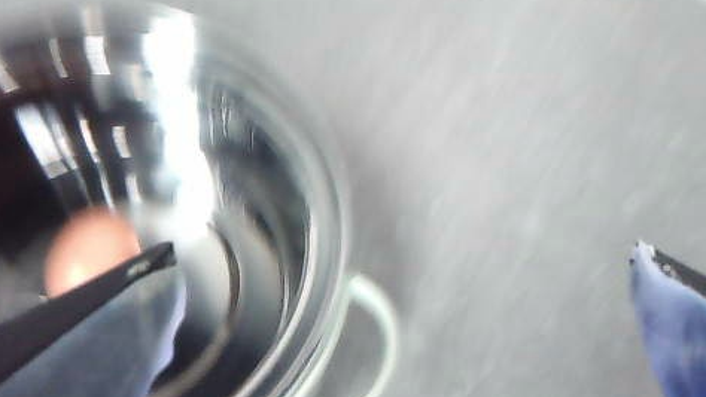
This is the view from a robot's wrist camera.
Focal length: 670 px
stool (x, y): Not in the image.
